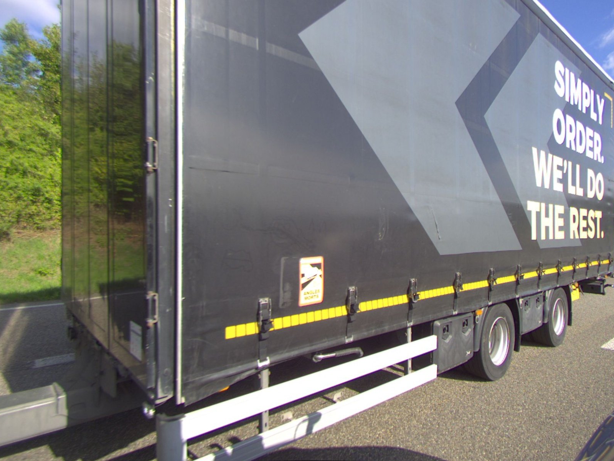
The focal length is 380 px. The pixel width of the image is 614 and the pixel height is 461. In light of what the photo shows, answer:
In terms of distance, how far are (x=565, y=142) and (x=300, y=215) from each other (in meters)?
4.61

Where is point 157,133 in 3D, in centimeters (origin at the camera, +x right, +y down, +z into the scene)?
(-62, -38, 158)

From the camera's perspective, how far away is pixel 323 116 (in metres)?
2.07

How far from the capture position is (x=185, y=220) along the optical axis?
5.25 feet

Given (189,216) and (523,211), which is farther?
(523,211)

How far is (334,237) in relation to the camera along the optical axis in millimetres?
2113

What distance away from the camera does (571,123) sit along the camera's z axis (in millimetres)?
4703

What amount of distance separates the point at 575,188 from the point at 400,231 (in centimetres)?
385

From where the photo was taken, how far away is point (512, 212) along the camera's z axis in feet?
12.4

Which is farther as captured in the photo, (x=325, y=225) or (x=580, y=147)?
(x=580, y=147)

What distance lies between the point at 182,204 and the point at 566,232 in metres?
4.85

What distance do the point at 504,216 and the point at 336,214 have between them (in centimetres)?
217

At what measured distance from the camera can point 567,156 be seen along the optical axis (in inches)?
192

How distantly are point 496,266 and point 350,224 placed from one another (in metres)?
1.98

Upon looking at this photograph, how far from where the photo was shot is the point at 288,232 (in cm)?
190

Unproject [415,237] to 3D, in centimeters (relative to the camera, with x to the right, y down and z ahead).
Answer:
(74, 5, 260)

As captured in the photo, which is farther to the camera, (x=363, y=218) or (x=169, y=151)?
(x=363, y=218)

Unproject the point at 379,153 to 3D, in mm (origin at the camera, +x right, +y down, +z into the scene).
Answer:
(464, -476, 2434)

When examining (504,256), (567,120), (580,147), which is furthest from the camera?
(580,147)

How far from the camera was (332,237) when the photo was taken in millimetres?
2090

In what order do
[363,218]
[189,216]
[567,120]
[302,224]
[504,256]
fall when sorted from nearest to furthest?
[189,216] < [302,224] < [363,218] < [504,256] < [567,120]

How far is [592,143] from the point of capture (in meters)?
5.42

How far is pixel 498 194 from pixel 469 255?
76 centimetres
